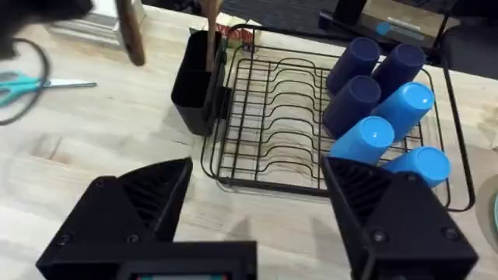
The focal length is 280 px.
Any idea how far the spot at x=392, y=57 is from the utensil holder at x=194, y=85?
340mm
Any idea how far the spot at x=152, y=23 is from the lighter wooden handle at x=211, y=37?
260mm
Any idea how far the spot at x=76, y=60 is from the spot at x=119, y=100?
146mm
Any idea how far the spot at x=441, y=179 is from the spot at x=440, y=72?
343mm
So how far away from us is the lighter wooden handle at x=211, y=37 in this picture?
473mm
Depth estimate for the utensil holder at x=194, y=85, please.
482mm
